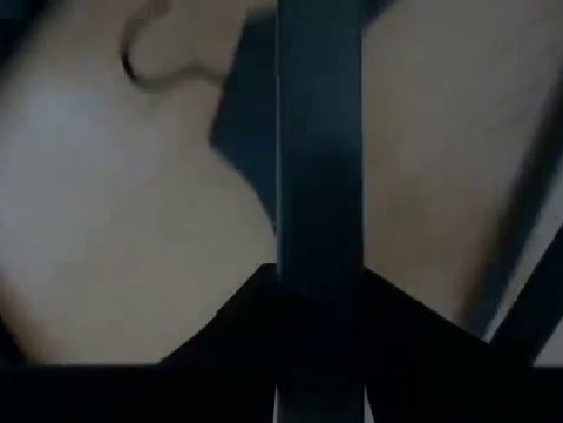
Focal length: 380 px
**Question:** I want to know how far point (493, 102) is from the camera.
**Answer:** 7.0 inches.

**Question:** How much further from the camera does point (69, 310) appear to be than point (310, 102)?
**Answer:** 6.3 inches.

**Question:** Not the pixel distance, the real one: how far is point (82, 47) from point (310, 102)?
**Answer:** 8.7 inches.

**Question:** Depth to point (82, 47), please.
**Answer:** 9.6 inches.

